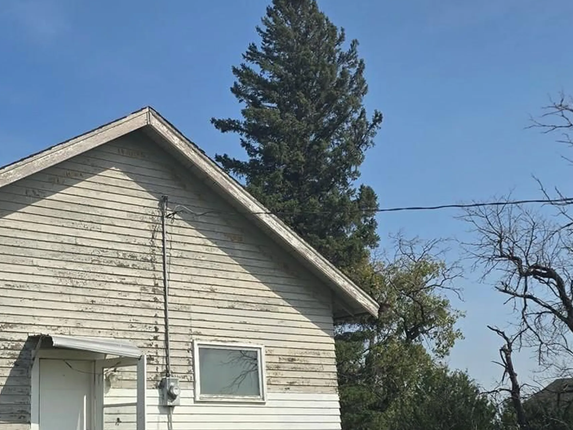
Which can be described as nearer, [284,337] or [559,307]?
[284,337]

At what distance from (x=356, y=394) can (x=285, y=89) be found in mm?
14245

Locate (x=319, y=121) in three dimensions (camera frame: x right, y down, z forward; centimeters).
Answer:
(130, -401, 3453)

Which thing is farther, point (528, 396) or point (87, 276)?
point (528, 396)

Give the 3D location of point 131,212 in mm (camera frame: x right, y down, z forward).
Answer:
(-2532, -48, 12273)

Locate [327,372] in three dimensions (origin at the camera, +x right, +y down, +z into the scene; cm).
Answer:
(73, 283, 1373)

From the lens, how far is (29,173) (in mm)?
10771

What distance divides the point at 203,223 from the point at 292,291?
2.09 metres

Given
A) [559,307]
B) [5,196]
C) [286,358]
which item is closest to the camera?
[5,196]

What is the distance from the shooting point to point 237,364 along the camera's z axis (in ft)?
41.3

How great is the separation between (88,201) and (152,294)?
180cm

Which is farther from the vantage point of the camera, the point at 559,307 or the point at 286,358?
the point at 559,307

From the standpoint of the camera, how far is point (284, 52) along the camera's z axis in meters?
35.9

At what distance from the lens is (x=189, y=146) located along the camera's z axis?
1281cm

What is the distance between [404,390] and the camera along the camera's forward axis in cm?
2818

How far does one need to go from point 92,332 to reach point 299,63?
84.9 ft

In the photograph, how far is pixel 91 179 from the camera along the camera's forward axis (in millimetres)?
11964

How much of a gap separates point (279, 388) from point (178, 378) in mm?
2000

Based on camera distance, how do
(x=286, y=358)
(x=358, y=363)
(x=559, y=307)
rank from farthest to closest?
(x=358, y=363) → (x=559, y=307) → (x=286, y=358)

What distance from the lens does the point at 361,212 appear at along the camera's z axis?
1198 inches

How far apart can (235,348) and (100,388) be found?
2521 mm

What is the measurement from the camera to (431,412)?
23036 mm

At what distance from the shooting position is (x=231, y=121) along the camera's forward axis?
3482 centimetres
